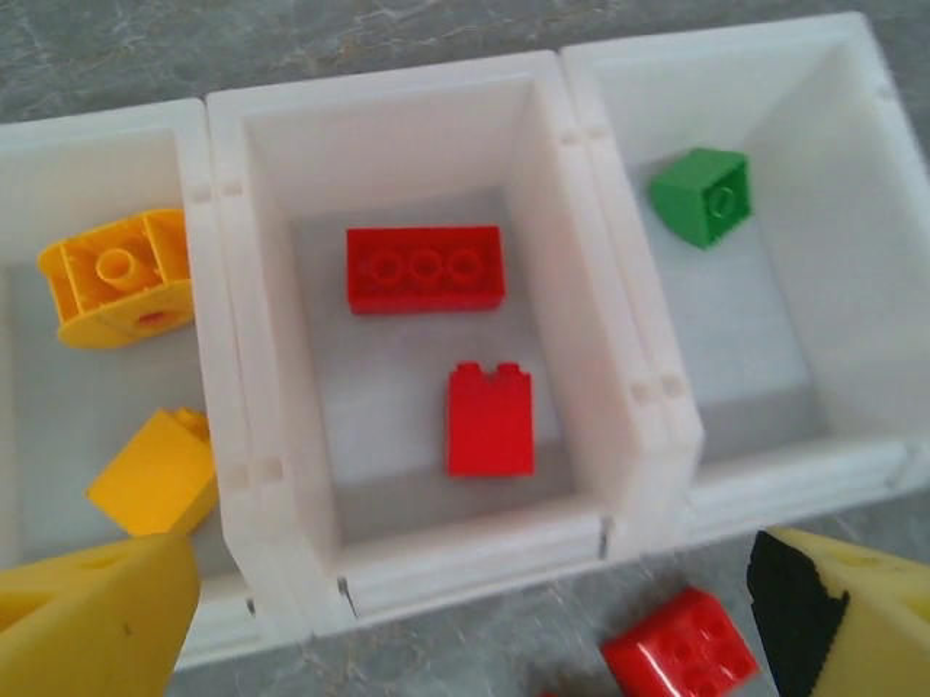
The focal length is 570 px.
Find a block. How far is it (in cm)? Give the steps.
Location: (699, 195)
Edge pixels: (680, 159), (734, 226)
Apparent size = √((734 − 680)² + (226 − 159)²) = 86 px
Physical size ≈ 3.9 cm
Distance = focal length × physical size ÷ apparent size = 570 × 3.9 ÷ 86 = 25.8 cm
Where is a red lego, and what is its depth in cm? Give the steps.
Location: (401, 269)
Edge pixels: (347, 271), (503, 268)
Apparent size = √((503 − 347)² + (271 − 268)²) = 156 px
Physical size ≈ 6.3 cm
Distance = focal length × physical size ÷ apparent size = 570 × 6.3 ÷ 156 = 23.0 cm
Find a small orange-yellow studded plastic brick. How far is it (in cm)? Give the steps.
Location: (156, 487)
Edge pixels: (130, 443), (208, 512)
Apparent size = √((208 − 130)² + (512 − 443)²) = 104 px
Physical size ≈ 3.8 cm
Distance = focal length × physical size ÷ apparent size = 570 × 3.8 ÷ 104 = 20.8 cm
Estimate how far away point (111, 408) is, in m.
0.23
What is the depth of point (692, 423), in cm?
17.1
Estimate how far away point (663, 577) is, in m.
0.24
